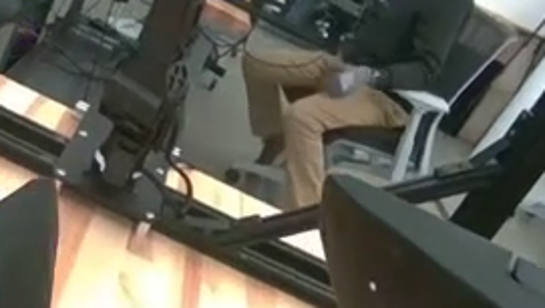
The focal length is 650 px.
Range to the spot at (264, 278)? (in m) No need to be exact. 0.78 meters.
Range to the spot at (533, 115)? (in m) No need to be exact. 0.71 meters.
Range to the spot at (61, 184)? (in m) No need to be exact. 0.70 meters.
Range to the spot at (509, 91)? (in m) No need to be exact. 4.87 meters.
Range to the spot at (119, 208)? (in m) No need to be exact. 0.71 meters.
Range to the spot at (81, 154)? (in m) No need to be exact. 0.72 meters.
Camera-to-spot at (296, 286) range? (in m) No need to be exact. 0.79 meters.
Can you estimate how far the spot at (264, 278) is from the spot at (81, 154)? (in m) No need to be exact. 0.25 meters.
